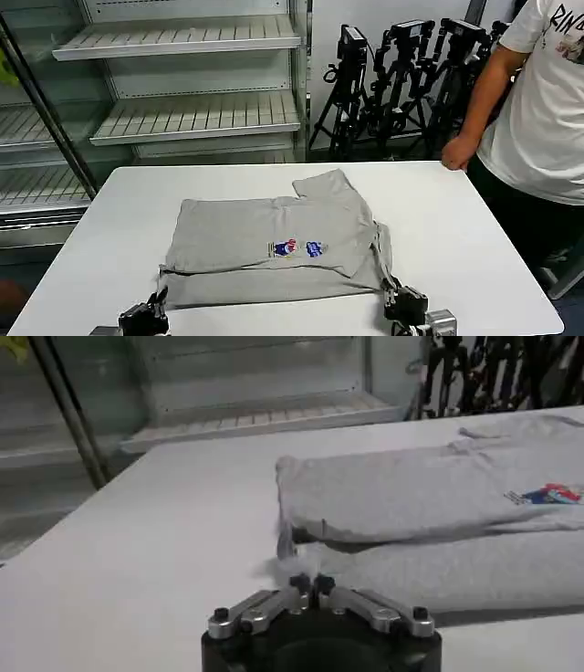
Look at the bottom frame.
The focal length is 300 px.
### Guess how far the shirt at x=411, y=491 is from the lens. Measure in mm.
351

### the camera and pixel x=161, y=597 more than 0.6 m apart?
no

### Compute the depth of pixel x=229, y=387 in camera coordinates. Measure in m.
1.239

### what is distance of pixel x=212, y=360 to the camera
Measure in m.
1.185

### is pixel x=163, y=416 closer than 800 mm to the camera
no

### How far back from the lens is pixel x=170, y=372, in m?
1.186

